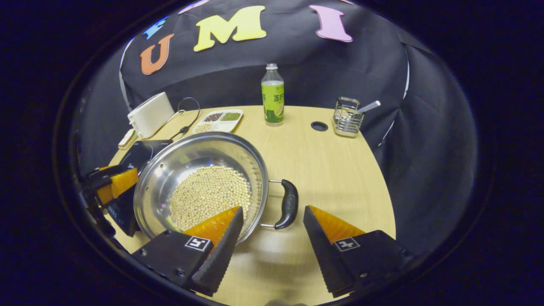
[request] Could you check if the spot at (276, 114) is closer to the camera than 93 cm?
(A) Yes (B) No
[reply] (A) Yes
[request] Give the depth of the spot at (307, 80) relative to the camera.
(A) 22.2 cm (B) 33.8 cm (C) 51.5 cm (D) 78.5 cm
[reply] (C) 51.5 cm
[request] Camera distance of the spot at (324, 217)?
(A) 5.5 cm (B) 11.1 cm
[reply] (B) 11.1 cm
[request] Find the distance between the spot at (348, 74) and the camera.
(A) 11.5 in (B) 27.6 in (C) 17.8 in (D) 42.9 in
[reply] (C) 17.8 in
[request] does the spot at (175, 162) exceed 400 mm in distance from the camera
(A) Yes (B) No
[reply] (B) No
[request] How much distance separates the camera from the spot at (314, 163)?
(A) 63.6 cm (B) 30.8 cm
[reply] (B) 30.8 cm
